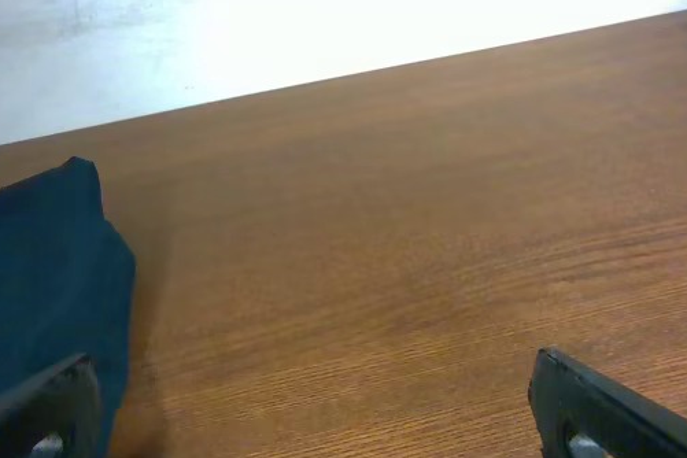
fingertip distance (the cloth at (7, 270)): 29cm
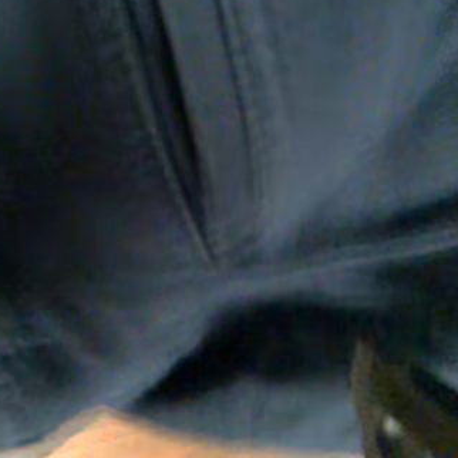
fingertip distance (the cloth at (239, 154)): 9cm
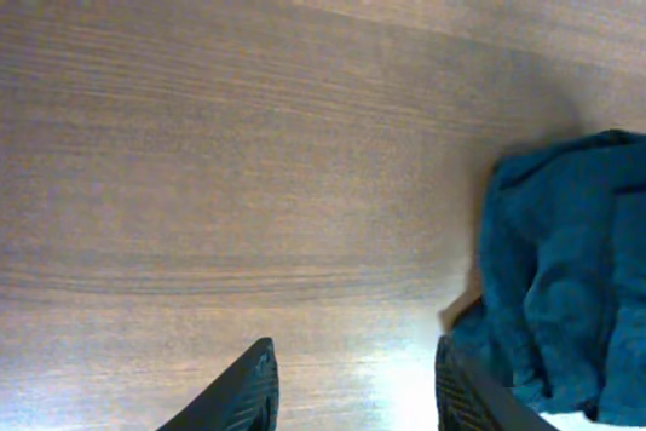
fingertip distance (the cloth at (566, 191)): 37cm
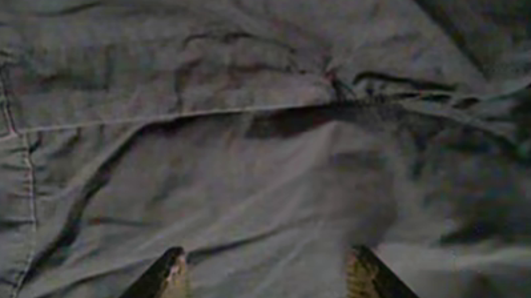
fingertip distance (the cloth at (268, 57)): 13cm
